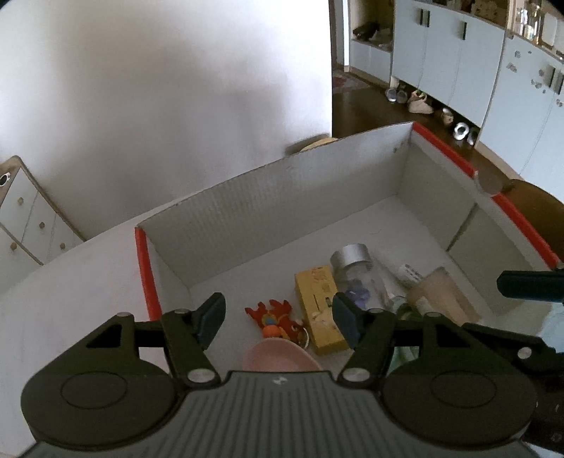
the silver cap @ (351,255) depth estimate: 0.23 metres.
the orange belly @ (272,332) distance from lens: 0.22 metres.
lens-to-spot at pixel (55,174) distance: 0.73 metres.
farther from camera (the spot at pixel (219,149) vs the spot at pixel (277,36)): The spot at pixel (219,149).
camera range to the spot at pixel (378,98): 2.04 metres.
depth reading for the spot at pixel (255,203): 0.22 metres.
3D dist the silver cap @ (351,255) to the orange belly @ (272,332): 0.10 metres.
